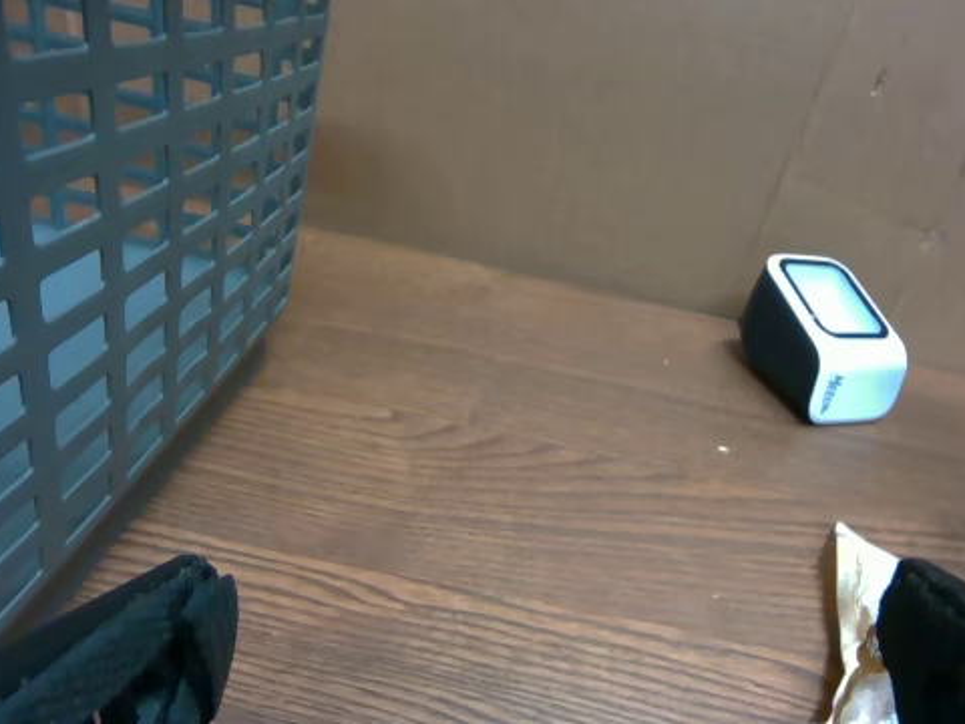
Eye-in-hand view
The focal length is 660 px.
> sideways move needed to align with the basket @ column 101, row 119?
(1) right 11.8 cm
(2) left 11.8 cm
2
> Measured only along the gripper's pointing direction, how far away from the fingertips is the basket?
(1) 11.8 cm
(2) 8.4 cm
1
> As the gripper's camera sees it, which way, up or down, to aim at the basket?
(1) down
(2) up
2
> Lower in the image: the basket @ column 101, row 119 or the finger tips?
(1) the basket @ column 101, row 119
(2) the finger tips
2
